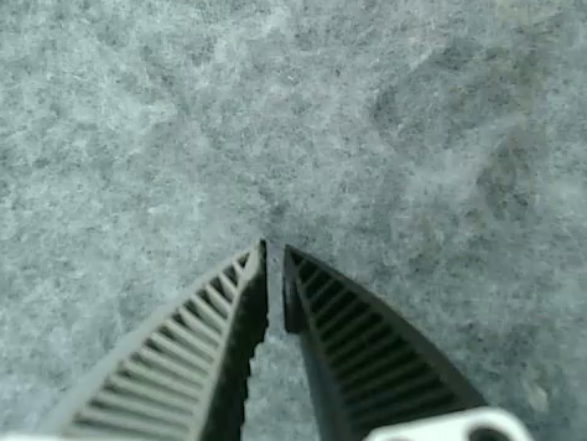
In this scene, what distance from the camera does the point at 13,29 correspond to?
159 millimetres

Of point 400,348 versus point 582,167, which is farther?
point 582,167

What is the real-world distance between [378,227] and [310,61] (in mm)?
49

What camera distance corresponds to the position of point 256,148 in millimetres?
148

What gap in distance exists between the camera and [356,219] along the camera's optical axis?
14.3 cm

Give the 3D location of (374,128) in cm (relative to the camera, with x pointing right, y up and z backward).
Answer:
(2.2, 2.4, -14.6)

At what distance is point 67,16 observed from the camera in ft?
0.521

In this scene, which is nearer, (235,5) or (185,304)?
(185,304)

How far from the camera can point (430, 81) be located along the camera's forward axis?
147 millimetres

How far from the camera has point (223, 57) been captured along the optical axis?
15.3 cm

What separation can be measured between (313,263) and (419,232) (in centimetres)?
3.3

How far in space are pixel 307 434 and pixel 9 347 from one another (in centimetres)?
7.7

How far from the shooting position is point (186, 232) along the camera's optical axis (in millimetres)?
146

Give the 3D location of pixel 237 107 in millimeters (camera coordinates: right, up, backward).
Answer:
(-15, 30, -150)

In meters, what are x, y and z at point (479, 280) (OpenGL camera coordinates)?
(0.047, -0.015, -0.138)

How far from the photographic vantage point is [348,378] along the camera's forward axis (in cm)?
9.1

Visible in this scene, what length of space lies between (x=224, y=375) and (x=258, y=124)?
7.5cm

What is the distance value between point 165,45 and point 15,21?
1.70 inches

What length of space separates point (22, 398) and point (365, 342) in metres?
0.092

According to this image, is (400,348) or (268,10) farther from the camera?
(268,10)

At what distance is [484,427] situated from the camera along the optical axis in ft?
0.245
